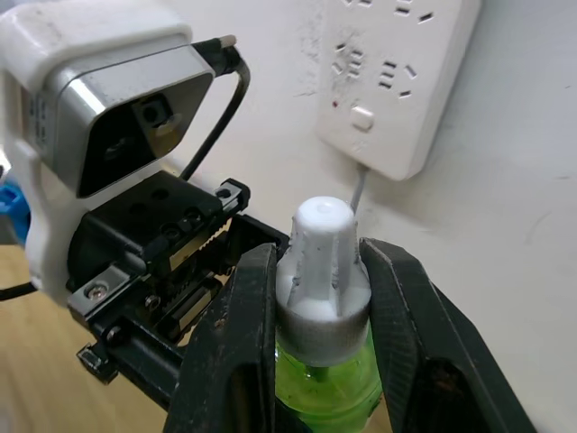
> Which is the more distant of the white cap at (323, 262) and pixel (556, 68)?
pixel (556, 68)
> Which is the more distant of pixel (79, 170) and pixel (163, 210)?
pixel (163, 210)
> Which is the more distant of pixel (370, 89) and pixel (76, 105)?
pixel (370, 89)
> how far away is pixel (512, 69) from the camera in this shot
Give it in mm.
191
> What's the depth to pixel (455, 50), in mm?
179
